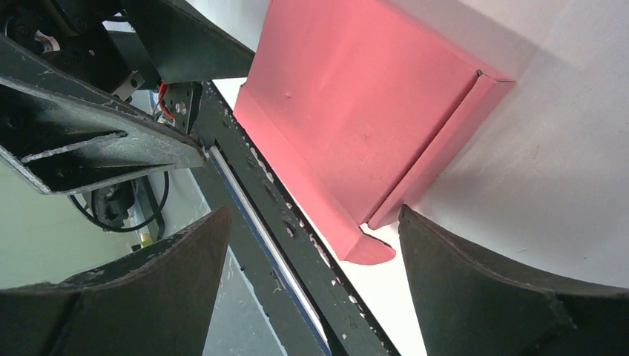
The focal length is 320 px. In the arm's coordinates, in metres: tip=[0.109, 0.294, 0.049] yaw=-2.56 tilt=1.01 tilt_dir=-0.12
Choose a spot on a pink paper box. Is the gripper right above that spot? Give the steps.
Pink paper box: at (368, 98)
Spot straight below the gripper: (330, 208)
Gap right in the picture ≈ 0.014 m
Gap up in the picture ≈ 0.052 m
Picture right, in the arm's axes = (cos(yaw), sin(yaw)) = (cos(-2.56), sin(-2.56)) = (-0.836, -0.549)
Picture up, in the arm's axes = (-sin(yaw), cos(yaw)) = (0.549, -0.836)
Move = gap right · picture right + gap up · picture up = 0.014 · (-0.836, -0.549) + 0.052 · (0.549, -0.836) = (0.017, -0.051) m
New position = tip + move = (0.109, 0.294) + (0.017, -0.051) = (0.126, 0.243) m
Length of the move = √(0.017² + (-0.051)²) = 0.054 m
Lined up (within 0.02 m)? 0.054 ≥ 0.02, so no
